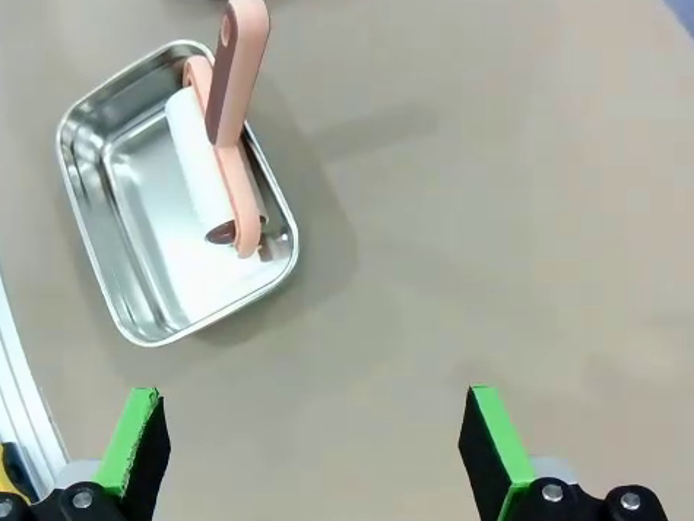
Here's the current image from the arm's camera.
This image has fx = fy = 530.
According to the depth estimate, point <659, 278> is 12.6 inches from the camera.
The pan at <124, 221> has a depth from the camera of 14.3 inches.
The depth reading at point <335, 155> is 14.2 inches.
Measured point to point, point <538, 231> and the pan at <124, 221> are 11.4 inches apart.
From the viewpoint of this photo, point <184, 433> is 13.5 inches away.
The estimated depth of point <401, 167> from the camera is 13.9 inches.
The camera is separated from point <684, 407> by 12.0 inches.
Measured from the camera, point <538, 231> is 13.2 inches away.
